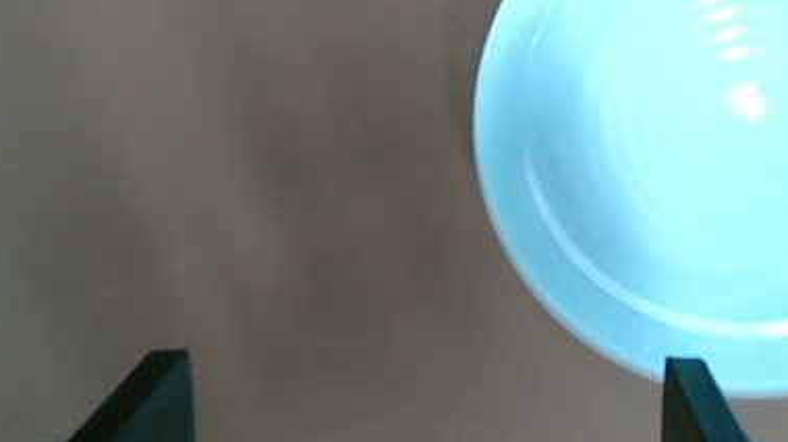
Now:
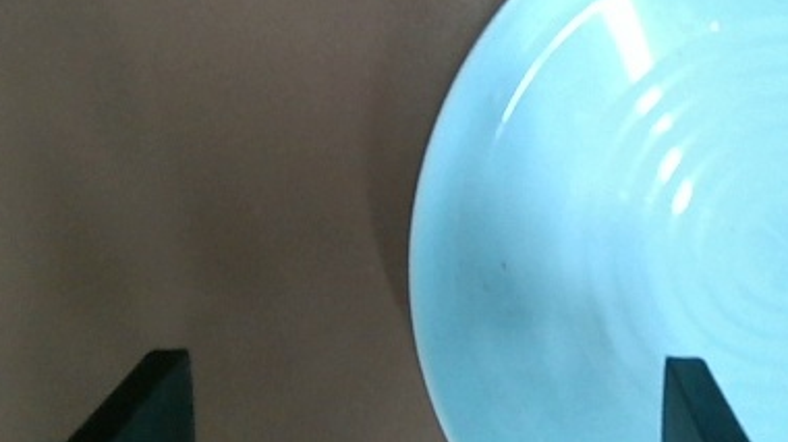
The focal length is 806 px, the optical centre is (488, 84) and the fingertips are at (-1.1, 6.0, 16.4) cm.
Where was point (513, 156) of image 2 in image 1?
[545, 61]
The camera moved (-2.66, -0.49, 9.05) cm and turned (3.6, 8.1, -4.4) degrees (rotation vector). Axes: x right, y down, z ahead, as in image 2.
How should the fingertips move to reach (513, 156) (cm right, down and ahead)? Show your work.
Same point in image 1: (545, 61)
Lens distortion: small
Without the rotation = (545, 61) rotated by (-3.6, -8.1, 4.4) degrees = (431, 112)
Shift in x = 431 - 513 = -82 px
Pixels from centre = 431 - 488 = -57 px
Depth = (focal length × move right - pixels from centre × move ahead) / shift = (806 × (-2.66) - (-57) × 9.05) / (-82) = (-2143.96 - (-515.85)) / (-82) = -1628.11 / (-82) = 19.9 cm
Right of the camera = (x - centre x) × depth / focal length = (513 - 488) × 19.9 / 806 = 0.6 cm
Down from the camera = (y - centre y) × depth / focal length = (156 - 84) × 19.9 / 806 = 1.8 cm
Offset = (right, down, depth) - fingertips = (0.6, 1.8, 19.9) - (-1.1, 6.0, 16.4) = (1.7, -4.2, 3.5) cm
Would closing now pinch that exact spot? no
